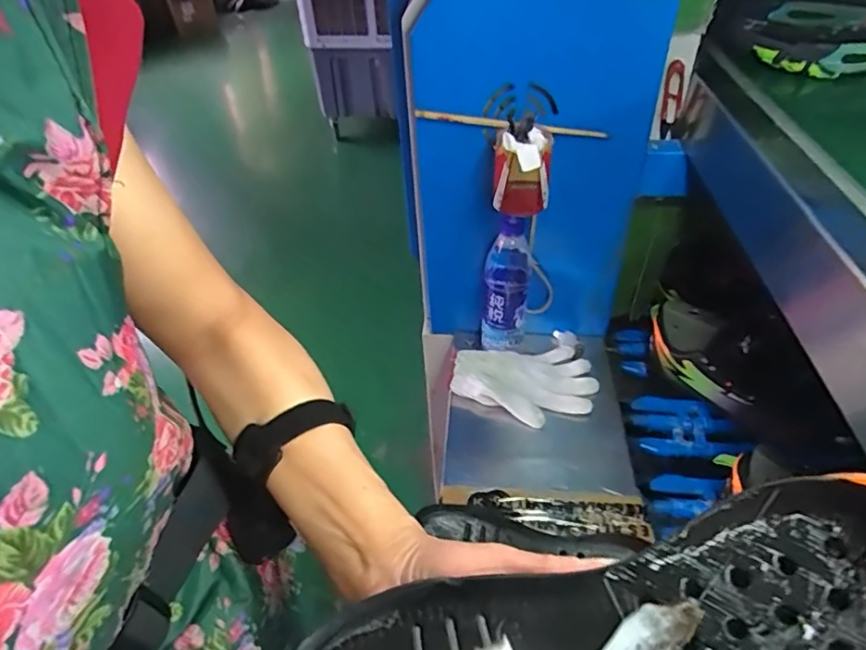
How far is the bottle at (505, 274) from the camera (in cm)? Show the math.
Opposite edges: (514, 217), (496, 350)
Physical size ≈ 19.3 cm
Size in pixels = √((514 − 496)² + (350 − 217)²) = 134 px
Focal length ≈ 550 px
Depth = focal length × physical size ÷ size in pixels = 550 × 19.3 ÷ 134 = 79.2 cm
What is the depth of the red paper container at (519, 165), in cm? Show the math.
Opposite edges: (532, 126), (529, 217)
Physical size ≈ 10.8 cm
Size in pixels = √((532 − 529)² + (217 − 126)²) = 91 px
Depth = focal length × physical size ÷ size in pixels = 550 × 10.8 ÷ 91 = 65.3 cm
